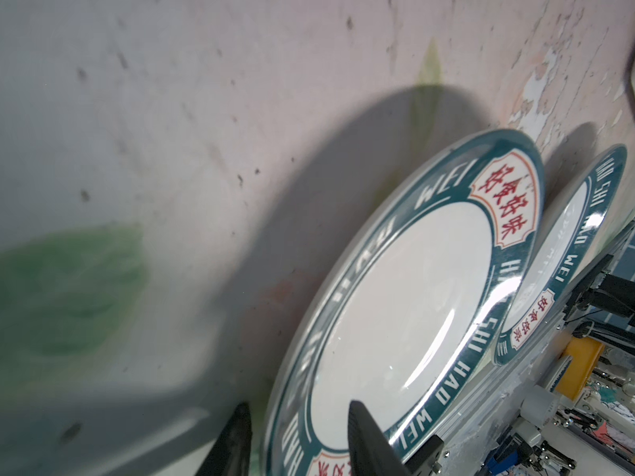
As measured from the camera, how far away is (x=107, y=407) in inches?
2.28

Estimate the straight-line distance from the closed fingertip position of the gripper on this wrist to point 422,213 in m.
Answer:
0.08

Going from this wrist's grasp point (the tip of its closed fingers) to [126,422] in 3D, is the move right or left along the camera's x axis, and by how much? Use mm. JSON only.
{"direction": "left", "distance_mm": 42}

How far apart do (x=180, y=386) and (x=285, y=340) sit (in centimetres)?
3.4

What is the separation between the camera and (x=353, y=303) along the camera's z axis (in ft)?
0.33

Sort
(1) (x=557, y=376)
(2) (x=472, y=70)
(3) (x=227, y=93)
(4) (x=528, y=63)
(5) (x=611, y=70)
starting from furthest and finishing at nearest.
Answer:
(1) (x=557, y=376) → (5) (x=611, y=70) → (4) (x=528, y=63) → (2) (x=472, y=70) → (3) (x=227, y=93)

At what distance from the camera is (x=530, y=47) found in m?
0.13

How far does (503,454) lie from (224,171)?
3.202 feet

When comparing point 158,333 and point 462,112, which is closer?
point 158,333

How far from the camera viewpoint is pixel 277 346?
0.09m

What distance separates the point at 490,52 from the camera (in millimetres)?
109

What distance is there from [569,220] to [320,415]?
27.7 cm

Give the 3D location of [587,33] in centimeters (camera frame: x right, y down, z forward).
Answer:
(13.3, -9.4, 15.4)

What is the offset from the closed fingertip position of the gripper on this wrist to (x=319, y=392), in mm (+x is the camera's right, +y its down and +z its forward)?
(8, -2, 12)

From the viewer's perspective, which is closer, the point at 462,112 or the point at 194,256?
the point at 194,256

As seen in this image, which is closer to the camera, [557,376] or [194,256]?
[194,256]

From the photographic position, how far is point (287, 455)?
0.288ft

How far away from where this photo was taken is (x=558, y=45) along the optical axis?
14.0 centimetres

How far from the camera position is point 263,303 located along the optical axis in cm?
7.8

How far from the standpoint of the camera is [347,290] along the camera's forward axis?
0.07 metres

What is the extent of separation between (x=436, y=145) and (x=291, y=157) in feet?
0.21

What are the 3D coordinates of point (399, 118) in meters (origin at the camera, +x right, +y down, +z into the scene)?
(0.025, -0.035, 0.090)

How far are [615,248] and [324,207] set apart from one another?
77.9 cm

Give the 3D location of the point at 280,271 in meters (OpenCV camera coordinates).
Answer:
(-0.011, 0.010, 0.078)

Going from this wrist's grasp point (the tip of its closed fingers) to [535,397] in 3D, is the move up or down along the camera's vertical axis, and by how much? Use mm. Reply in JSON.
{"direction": "down", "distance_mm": 334}

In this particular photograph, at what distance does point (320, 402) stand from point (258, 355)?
0.04 meters

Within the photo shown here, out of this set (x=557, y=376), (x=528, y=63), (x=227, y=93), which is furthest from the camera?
(x=557, y=376)
